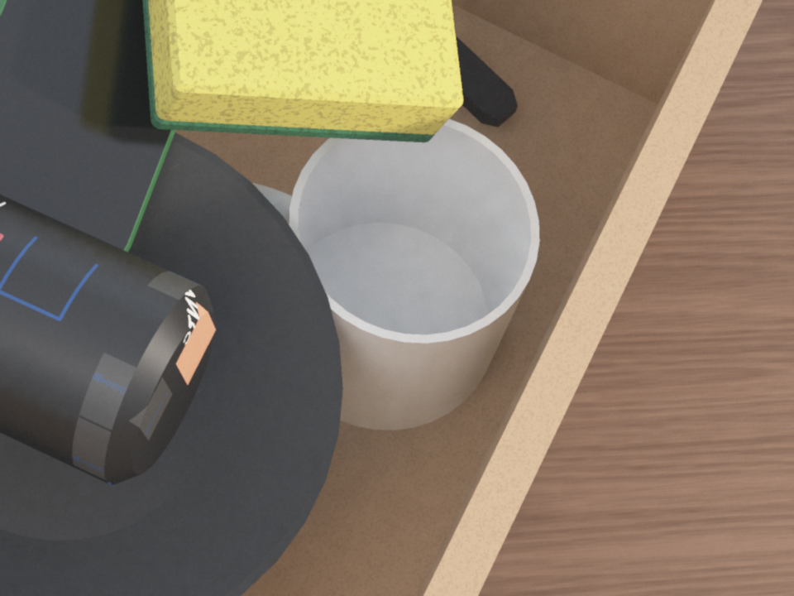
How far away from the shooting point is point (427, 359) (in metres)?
0.71

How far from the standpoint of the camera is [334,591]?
2.469 feet

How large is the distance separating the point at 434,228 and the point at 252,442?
14.8cm

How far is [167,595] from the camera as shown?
2.168 ft

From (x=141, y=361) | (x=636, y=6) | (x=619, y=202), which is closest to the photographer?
(x=141, y=361)

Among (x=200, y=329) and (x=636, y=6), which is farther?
(x=636, y=6)

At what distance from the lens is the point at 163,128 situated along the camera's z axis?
670 millimetres

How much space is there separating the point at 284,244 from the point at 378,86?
67 millimetres

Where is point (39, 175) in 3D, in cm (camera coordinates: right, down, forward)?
(-11.6, -4.0, 66.9)

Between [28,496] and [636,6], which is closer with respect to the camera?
[28,496]

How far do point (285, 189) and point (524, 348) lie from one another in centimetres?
11.3

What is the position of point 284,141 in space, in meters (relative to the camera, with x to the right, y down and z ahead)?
(-0.045, -0.062, 0.820)

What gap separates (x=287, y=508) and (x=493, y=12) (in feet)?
0.86

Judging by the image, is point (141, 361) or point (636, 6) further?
point (636, 6)

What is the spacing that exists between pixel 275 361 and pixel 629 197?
0.449 ft

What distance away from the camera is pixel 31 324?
1.939ft

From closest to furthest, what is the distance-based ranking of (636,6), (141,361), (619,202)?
(141,361) → (619,202) → (636,6)

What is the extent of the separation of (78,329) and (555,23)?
0.31m

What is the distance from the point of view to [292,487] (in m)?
0.68

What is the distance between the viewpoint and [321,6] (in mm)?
670

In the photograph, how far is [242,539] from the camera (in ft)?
2.21

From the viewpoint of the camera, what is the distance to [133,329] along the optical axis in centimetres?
59.0

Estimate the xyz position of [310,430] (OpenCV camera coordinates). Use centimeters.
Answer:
(-2.9, 4.4, 68.6)
